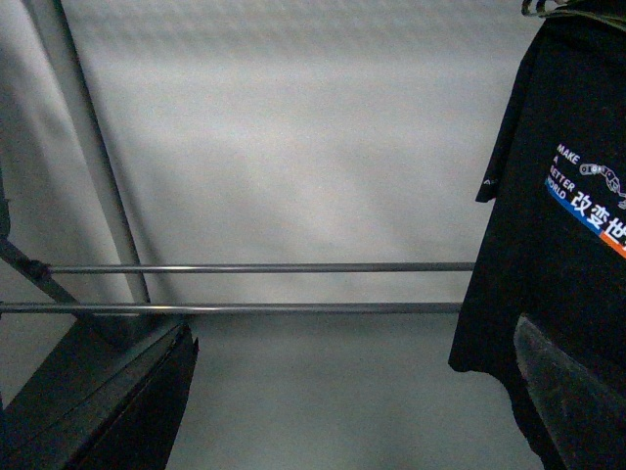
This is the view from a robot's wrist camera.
From the camera's point of view, is pixel (102,157) more than 2 meters away?
no
the depth at pixel (586,452)?
0.08 meters
please estimate depth for pixel (48,54)
1.06 meters
